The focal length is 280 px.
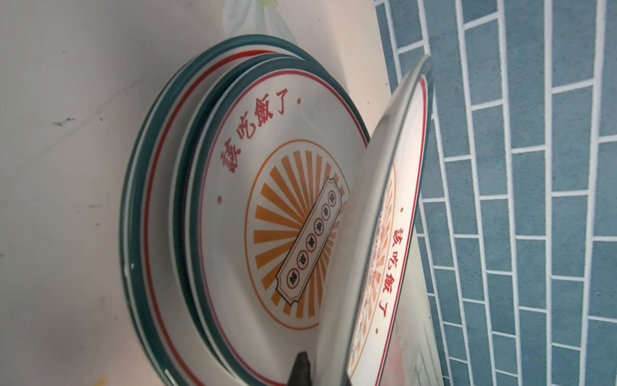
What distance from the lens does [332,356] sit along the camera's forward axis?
0.068 metres

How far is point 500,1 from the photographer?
31.2cm

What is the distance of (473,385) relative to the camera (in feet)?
1.792

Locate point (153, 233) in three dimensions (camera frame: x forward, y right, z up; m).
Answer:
(0.095, -0.053, -0.013)

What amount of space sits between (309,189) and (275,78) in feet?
0.201

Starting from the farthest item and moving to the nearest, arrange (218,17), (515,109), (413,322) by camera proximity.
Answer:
(413,322)
(515,109)
(218,17)

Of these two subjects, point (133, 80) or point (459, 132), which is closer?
point (133, 80)

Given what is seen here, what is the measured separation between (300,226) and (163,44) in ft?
0.356

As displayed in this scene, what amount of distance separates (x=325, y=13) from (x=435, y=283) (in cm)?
45.0

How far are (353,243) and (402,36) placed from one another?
1.268 ft

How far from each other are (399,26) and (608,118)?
0.842ft

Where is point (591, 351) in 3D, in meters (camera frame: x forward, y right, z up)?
(0.400, 0.433, -0.225)

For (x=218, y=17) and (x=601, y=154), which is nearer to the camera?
(x=218, y=17)

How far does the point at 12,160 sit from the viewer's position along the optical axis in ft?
0.307

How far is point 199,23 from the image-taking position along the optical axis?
153 mm

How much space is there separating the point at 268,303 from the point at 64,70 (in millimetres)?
119

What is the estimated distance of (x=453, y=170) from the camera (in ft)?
1.337

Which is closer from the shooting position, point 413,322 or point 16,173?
point 16,173

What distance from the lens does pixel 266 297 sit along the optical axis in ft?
0.432

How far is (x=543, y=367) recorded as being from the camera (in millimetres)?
451

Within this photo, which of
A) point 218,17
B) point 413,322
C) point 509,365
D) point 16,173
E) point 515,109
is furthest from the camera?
point 509,365

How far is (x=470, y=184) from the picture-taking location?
40.3 centimetres

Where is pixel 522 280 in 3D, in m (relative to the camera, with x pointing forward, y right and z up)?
(0.416, 0.333, -0.128)
